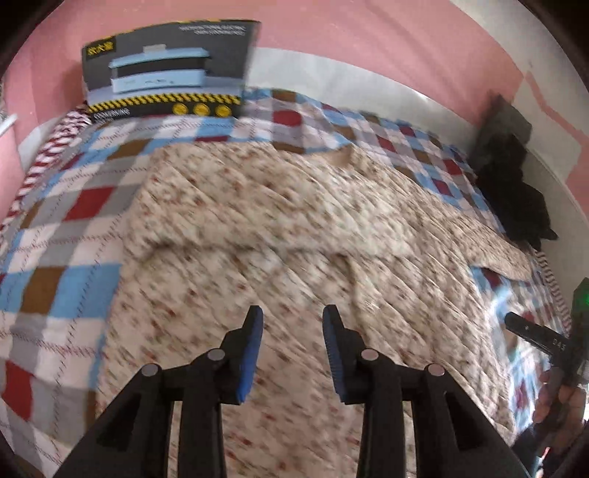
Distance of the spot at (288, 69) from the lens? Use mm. 509
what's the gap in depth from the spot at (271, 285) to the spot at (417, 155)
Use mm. 385
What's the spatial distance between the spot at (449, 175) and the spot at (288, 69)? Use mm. 622
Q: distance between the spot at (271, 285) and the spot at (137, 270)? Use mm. 132
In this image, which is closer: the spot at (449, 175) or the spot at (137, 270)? spot at (137, 270)
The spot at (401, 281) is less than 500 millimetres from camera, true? Yes
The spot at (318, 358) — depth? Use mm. 178
